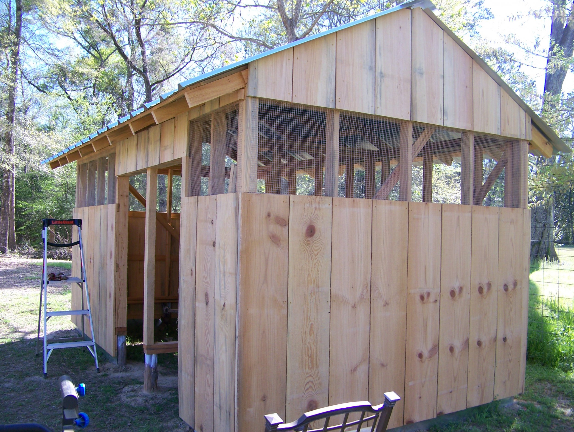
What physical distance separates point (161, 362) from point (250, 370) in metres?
3.52

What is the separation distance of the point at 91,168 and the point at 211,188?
441 centimetres

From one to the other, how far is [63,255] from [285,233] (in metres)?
16.7

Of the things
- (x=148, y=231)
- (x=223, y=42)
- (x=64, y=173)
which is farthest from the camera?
(x=64, y=173)

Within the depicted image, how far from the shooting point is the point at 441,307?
411 centimetres

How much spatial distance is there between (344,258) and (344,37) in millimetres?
1804

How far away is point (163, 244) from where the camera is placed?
7180 mm

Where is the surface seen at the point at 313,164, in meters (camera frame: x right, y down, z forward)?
(0.25, -0.50, 4.40)

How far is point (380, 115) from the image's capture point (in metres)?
3.83

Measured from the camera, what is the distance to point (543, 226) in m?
11.6

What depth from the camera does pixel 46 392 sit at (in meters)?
5.02

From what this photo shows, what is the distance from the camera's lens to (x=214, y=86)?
3.20 metres

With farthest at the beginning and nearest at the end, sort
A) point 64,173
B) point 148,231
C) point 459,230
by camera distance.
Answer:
point 64,173
point 148,231
point 459,230

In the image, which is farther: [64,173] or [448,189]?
[64,173]

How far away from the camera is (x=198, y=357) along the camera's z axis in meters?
3.76

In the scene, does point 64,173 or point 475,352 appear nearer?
point 475,352

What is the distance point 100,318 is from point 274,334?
4179 millimetres

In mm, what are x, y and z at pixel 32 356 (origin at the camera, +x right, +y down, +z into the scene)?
(-3568, 1966, 6297)

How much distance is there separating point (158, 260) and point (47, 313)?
173 cm

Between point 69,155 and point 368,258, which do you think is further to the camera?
point 69,155

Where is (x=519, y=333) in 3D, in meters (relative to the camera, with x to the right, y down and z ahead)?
(2.42, 1.22, 4.68)

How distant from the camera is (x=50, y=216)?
2023 centimetres

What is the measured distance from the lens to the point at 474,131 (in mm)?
4402
